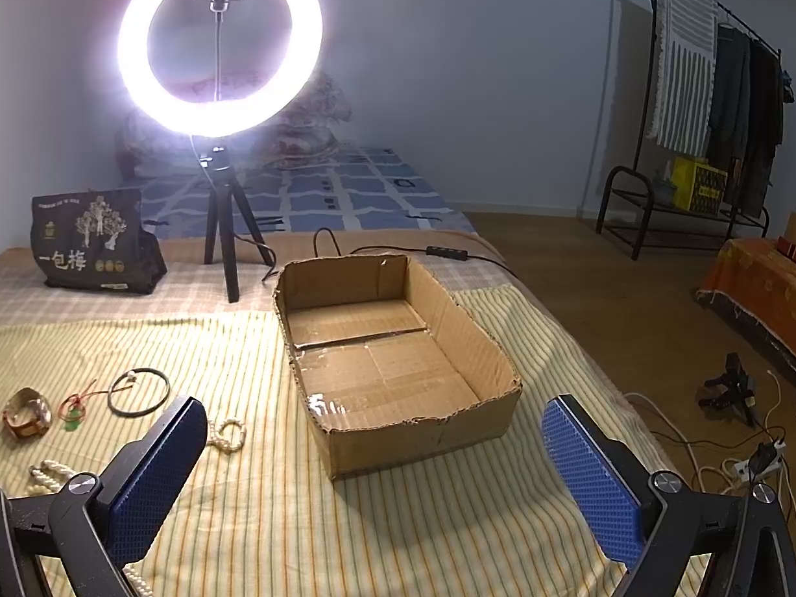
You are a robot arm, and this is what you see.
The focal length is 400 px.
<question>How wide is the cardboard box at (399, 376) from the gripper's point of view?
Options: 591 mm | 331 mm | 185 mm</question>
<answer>185 mm</answer>
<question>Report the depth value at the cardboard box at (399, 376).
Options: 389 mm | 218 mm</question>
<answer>389 mm</answer>
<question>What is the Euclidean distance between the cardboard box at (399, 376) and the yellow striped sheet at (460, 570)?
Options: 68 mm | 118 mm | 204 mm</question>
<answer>204 mm</answer>
